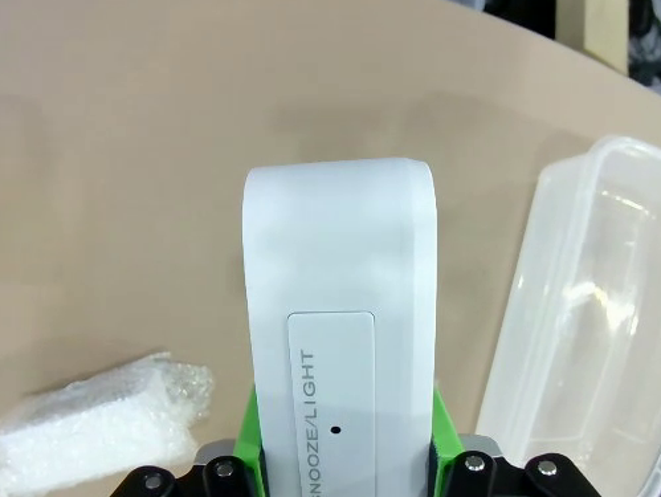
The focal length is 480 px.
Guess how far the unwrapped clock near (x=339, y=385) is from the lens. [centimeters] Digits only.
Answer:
10.8
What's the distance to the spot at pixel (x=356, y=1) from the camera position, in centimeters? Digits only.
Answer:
35.5
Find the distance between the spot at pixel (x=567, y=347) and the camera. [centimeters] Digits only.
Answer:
42.6
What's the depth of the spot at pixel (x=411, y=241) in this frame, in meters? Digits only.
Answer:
0.103
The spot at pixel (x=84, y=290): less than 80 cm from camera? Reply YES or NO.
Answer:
YES
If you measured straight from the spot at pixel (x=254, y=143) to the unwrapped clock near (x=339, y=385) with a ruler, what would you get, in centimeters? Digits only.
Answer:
27.9
